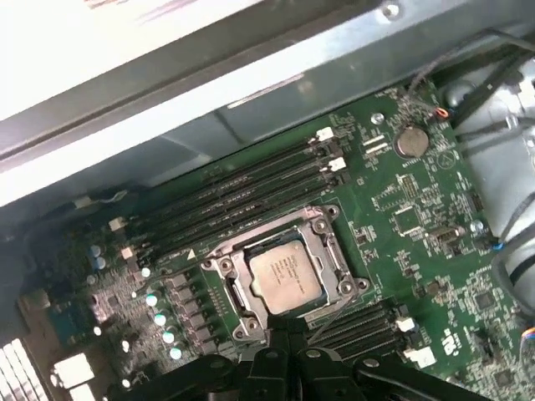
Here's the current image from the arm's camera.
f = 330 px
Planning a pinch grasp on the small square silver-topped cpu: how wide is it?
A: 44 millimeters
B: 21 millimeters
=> A
